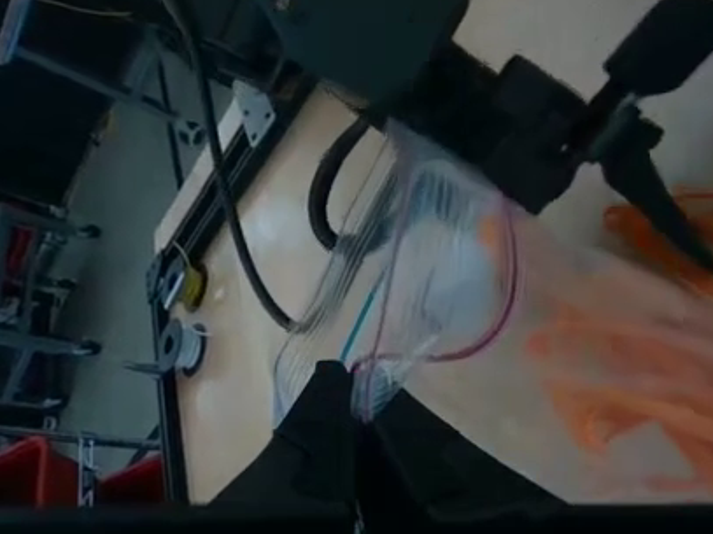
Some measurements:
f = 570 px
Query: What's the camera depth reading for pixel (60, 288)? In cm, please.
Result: Around 376.9 centimetres.
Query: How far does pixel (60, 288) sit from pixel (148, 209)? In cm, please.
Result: I'd say 112.3 centimetres.
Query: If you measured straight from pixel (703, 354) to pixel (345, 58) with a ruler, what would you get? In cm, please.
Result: The distance is about 21.1 centimetres.
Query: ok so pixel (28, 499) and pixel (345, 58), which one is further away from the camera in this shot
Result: I'd go with pixel (28, 499).
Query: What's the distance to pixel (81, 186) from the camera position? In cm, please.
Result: The camera is 457.2 centimetres from pixel (81, 186).
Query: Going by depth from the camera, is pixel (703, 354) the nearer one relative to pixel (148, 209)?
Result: Yep
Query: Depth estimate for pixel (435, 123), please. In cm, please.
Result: About 27.2 centimetres from the camera.
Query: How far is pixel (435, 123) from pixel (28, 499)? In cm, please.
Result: Best guess: 133.3 centimetres.
